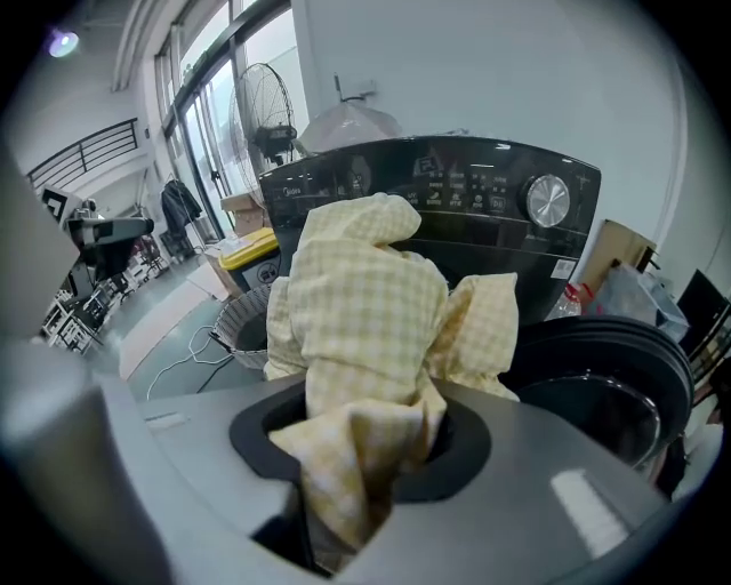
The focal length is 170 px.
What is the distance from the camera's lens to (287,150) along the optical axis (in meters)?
0.736

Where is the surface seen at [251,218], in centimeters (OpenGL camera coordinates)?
(-87.6, 53.7, -119.9)

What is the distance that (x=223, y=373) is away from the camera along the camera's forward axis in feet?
2.637

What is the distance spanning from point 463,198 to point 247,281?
0.946 m

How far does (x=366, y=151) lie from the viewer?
19.0cm

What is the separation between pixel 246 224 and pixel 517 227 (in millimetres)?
1656

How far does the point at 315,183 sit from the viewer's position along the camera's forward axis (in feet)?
0.805

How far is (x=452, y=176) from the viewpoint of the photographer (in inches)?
6.62

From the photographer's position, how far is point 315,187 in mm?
250

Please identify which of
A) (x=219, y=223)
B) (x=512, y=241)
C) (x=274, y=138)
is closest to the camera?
(x=512, y=241)

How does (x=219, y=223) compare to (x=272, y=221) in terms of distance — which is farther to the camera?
(x=219, y=223)

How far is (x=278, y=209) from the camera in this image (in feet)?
1.026

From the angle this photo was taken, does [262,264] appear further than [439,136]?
Yes

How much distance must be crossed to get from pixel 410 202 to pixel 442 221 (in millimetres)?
48

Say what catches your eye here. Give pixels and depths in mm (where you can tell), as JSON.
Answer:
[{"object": "black washing machine", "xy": [457, 195], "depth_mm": 178}, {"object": "pale yellow checked cotton cloth", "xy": [366, 310]}]

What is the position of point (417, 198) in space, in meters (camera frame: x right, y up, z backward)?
(0.072, 0.111, -0.200)

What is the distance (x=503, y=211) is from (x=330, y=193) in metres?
0.240

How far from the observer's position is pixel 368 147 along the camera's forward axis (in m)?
0.186
